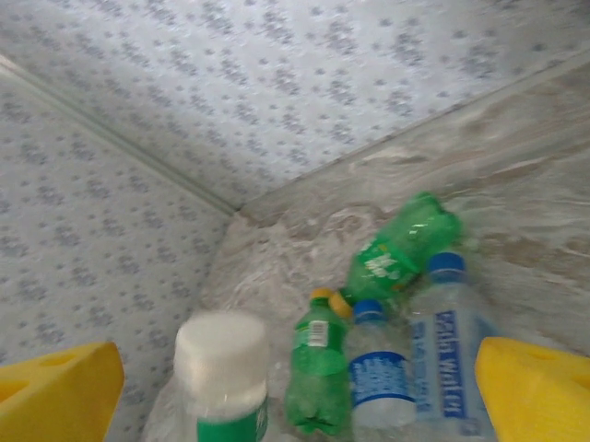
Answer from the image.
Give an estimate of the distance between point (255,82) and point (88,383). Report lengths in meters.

0.551 meters

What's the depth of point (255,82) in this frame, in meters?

0.567 meters

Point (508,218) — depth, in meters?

0.340 meters

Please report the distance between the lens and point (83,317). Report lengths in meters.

0.696 meters

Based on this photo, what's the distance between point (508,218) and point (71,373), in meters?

0.365 meters

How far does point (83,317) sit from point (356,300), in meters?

0.580 meters

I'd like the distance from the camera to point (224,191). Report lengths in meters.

0.900 meters

